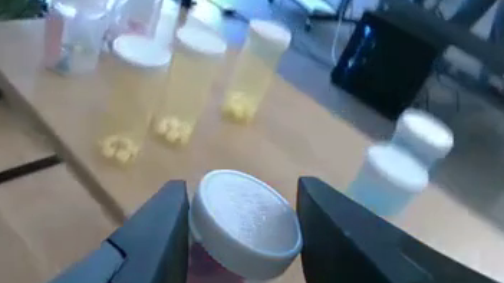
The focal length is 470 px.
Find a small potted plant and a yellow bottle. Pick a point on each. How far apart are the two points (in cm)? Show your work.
Small potted plant: at (9, 0), depth ≈ 46.3 cm
Yellow bottle: at (270, 36), depth ≈ 26.9 cm
Offset in the image plane ≈ 24.2 cm
Depth offset = 46.3 - 26.9 = 19.4 cm
Distance = √(offset in the image plane² + depth offset²) = √(24.2² + 19.4²) = 31.0 cm
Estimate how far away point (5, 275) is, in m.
0.327
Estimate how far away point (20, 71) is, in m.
0.276
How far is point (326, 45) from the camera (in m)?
3.247
